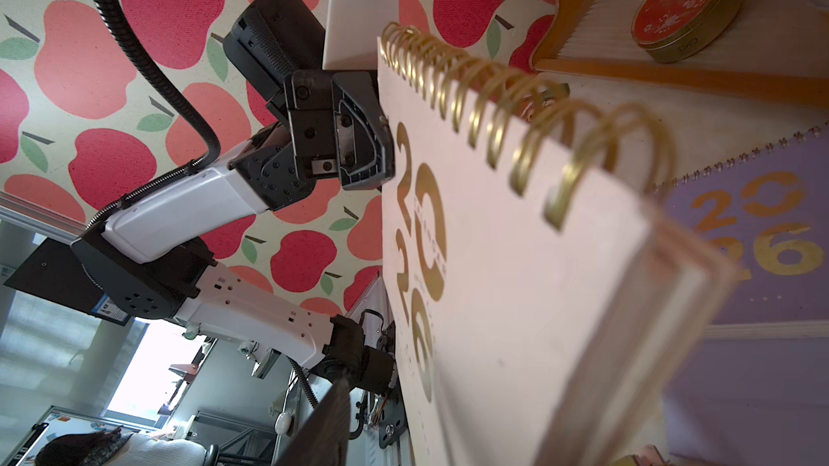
[INFO] lateral gap to the lilac calendar at <792, 205>: 27.0 centimetres to the right.
[INFO] fingertip plane to the lilac calendar at <792, 205>: 15.9 centimetres.
